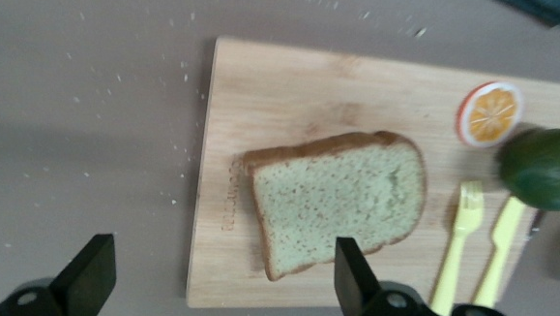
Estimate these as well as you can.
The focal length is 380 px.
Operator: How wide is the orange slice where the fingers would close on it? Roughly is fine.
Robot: 6 centimetres
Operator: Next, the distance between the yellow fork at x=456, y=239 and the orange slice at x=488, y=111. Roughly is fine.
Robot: 13 centimetres
